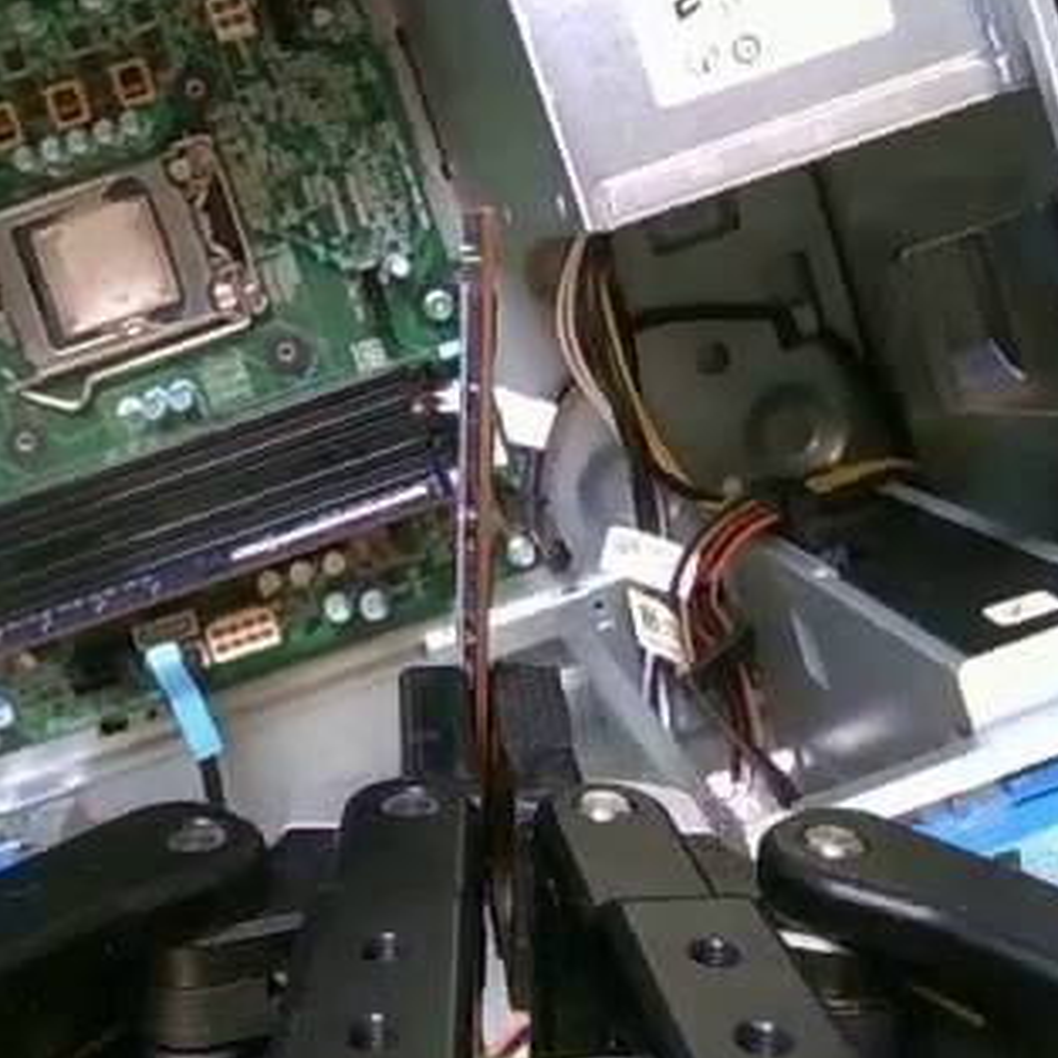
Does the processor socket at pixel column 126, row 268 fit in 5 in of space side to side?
Yep.
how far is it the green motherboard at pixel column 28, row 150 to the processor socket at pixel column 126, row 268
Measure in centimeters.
4.0
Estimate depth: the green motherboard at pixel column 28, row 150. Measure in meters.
0.350
